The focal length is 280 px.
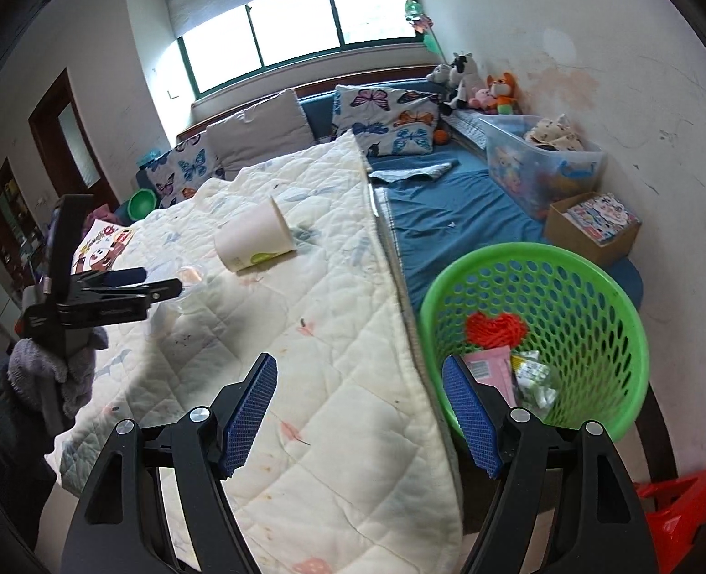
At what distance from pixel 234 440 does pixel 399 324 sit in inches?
7.02

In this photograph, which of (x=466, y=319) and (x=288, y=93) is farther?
(x=288, y=93)

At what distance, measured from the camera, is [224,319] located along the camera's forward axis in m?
0.28

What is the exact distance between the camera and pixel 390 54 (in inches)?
65.00

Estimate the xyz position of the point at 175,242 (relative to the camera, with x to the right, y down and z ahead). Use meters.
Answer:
(-0.335, -0.083, 0.450)

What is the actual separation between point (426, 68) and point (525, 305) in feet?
6.33

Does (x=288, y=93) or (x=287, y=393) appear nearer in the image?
(x=287, y=393)

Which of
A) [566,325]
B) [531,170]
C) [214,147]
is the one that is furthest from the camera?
[214,147]

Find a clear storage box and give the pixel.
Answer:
(540, 169)

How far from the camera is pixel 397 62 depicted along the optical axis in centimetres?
168.9

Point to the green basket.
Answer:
(622, 310)

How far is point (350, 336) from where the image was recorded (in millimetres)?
235

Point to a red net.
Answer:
(494, 331)

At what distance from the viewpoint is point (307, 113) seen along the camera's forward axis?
1.40 meters

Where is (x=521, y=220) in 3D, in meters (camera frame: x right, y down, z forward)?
(0.527, -0.207, 0.749)

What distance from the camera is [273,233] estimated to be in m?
0.29

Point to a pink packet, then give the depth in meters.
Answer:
[490,369], 0.310 meters

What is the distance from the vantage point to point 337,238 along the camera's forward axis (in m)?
0.33

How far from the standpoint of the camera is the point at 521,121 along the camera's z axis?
832 mm

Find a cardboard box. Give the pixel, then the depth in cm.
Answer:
[594,223], 56.2 cm

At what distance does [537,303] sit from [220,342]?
0.41m

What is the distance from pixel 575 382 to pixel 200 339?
1.620ft
